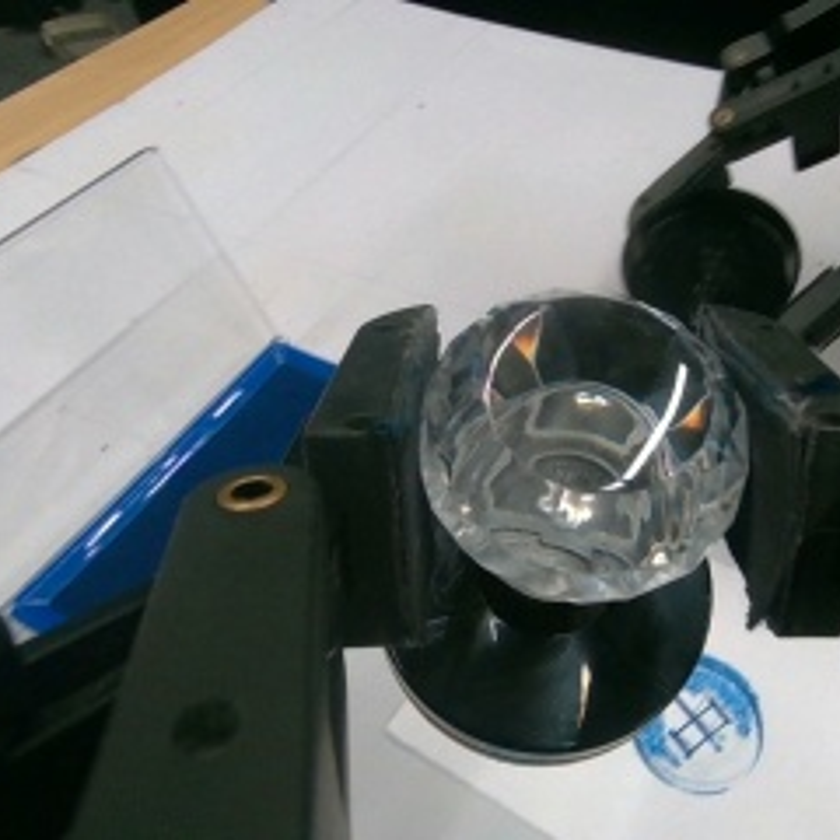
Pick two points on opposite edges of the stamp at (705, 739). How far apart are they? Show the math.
Real span ≈ 3.8 cm
Opposite edges: (670, 782), (747, 688)
Span in pixels = √((747 − 670)² + (782 − 688)²) = 122 px
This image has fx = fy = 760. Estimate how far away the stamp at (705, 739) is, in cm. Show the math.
Distance from the camera = focal length × real span / span in pixels = 760 × 3.8 / 122 = 23.7 cm
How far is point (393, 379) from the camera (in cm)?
8.9
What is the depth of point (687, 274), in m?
0.24
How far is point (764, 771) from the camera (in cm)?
22.0
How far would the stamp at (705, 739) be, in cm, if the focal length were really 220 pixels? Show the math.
Distance from the camera = focal length × real span / span in pixels = 220 × 3.8 / 122 = 6.9 cm
